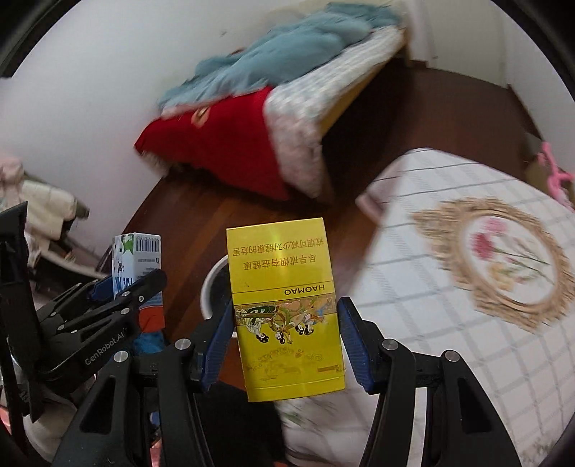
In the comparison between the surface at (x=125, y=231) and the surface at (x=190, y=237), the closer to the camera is the surface at (x=190, y=237).
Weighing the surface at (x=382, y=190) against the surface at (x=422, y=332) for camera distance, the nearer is the surface at (x=422, y=332).
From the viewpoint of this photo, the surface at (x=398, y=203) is 13 inches away.
